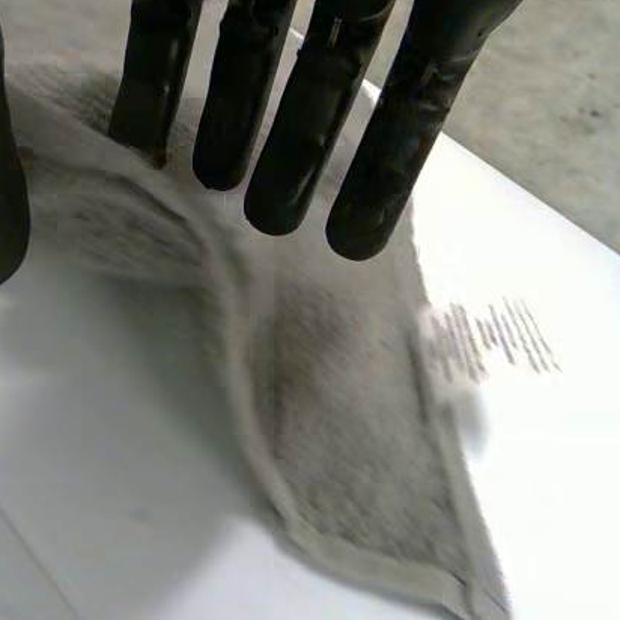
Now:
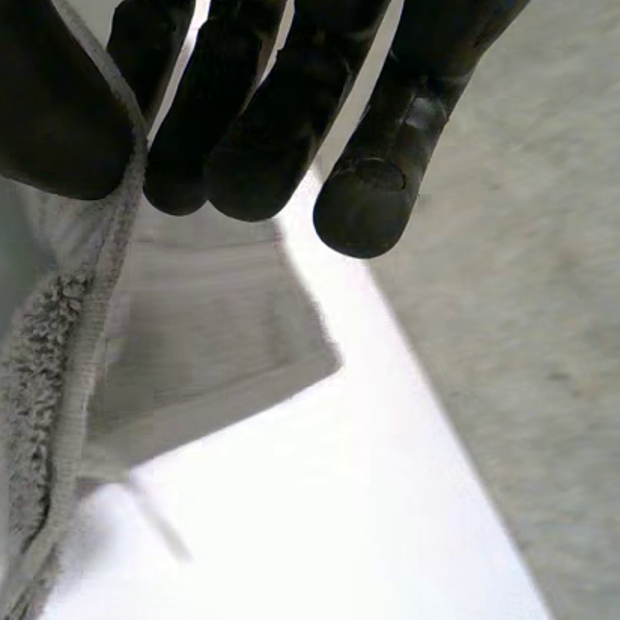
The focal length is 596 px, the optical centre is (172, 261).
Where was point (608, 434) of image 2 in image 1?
out of view
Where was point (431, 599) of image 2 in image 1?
out of view
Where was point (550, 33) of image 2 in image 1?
out of view
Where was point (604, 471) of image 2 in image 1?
out of view
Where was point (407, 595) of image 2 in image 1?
out of view
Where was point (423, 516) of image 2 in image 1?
out of view
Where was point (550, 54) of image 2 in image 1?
out of view
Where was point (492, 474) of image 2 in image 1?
out of view
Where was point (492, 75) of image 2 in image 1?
out of view
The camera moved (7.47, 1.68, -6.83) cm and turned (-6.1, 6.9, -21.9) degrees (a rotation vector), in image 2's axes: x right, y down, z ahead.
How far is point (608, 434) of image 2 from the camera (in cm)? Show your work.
Same point in image 1: out of view, so can't triangulate
Depth by eye ≈ 50.7 cm
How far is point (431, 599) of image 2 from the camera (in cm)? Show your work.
Same point in image 1: out of view, so can't triangulate
Depth by eye ≈ 41.2 cm
